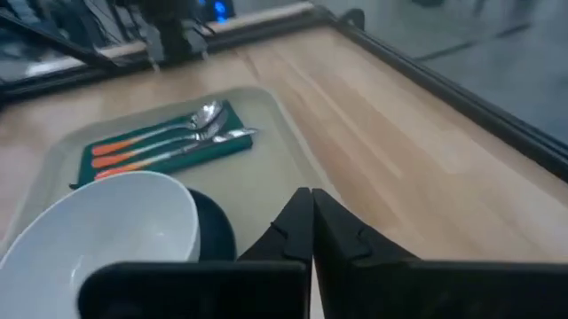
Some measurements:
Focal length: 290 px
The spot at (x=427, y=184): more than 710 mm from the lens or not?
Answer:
no
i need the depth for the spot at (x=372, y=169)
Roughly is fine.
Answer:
367 mm
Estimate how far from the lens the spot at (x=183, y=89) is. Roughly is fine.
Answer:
556 mm
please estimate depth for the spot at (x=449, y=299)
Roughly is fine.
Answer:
35 mm
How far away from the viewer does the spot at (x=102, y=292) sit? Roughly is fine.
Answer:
36 mm
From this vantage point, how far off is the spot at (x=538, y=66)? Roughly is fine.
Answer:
2263 mm
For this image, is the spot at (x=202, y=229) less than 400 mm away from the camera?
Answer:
yes
